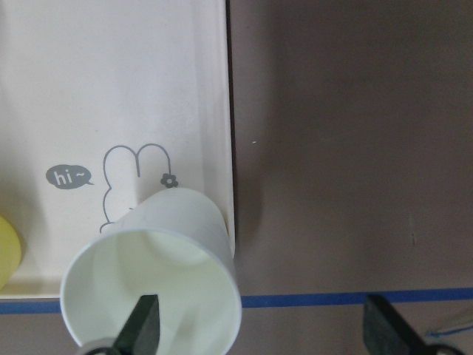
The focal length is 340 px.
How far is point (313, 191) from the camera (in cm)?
22.0
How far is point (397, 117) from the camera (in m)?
0.206
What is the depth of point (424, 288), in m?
0.241
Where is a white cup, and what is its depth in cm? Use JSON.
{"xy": [166, 249], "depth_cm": 23.0}
